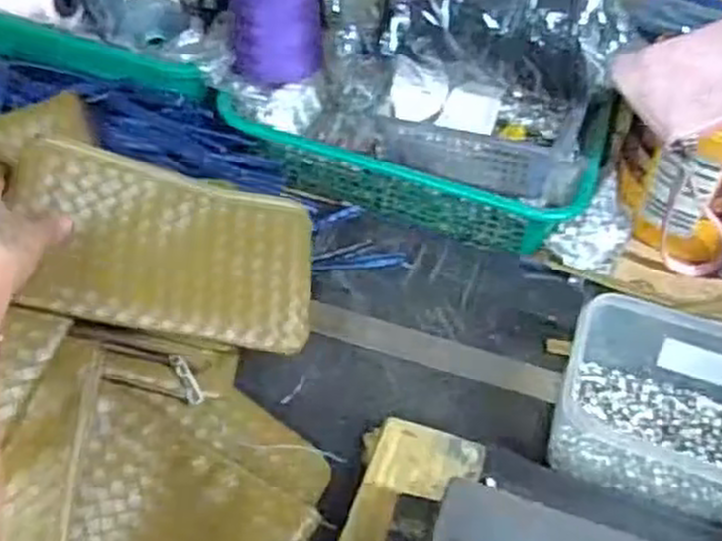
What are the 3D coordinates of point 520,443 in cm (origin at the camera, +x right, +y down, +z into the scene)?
(11.7, 12.8, 58.0)

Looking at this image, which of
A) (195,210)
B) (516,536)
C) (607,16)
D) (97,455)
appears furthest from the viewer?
(607,16)

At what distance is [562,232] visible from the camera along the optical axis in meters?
0.70

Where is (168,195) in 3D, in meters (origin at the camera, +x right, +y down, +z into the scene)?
(-0.130, -0.051, 0.535)

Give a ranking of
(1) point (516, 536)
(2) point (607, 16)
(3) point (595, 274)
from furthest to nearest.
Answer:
(3) point (595, 274) > (2) point (607, 16) > (1) point (516, 536)

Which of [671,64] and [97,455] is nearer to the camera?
[97,455]

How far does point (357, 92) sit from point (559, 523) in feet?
1.56

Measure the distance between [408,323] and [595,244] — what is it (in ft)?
0.60

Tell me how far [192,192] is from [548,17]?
32.3 centimetres

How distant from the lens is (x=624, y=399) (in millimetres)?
604

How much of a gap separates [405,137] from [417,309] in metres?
0.15

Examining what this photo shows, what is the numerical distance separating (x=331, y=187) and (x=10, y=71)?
28.6cm

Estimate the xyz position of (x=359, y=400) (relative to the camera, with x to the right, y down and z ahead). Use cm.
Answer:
(-0.1, 9.9, 59.9)

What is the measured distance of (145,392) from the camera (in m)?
0.52

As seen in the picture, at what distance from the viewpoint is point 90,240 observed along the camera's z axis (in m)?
0.50

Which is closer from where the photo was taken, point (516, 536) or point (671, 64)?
point (516, 536)

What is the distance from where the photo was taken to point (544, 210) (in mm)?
703

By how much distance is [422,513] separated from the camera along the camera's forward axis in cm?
46.0

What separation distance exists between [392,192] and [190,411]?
0.30 metres

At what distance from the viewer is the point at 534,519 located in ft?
1.46

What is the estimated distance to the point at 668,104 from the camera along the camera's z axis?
2.078 ft

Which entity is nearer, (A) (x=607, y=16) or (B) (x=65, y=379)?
(B) (x=65, y=379)

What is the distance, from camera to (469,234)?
0.72m
